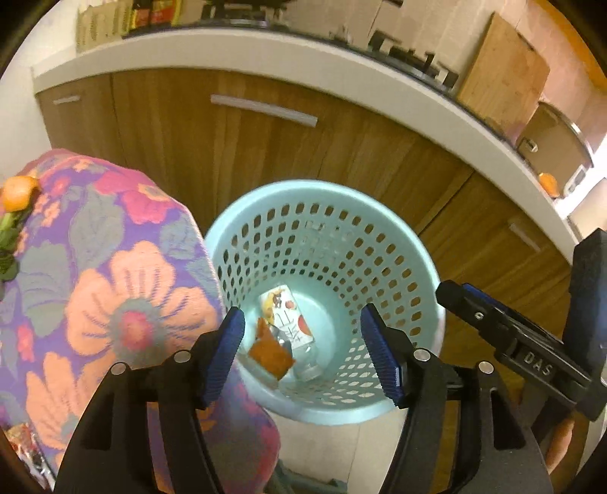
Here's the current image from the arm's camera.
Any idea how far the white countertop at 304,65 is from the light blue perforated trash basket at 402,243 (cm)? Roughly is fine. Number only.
25
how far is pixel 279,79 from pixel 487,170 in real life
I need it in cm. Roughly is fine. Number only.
29
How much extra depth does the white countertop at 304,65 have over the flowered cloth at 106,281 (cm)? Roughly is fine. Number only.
9
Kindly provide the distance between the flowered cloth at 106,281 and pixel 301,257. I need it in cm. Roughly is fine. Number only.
31
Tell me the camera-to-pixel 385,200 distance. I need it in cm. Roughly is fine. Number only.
33
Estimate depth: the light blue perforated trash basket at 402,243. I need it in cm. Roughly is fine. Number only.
29
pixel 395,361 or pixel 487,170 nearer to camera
pixel 395,361
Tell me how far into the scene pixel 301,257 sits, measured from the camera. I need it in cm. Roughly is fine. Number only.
39
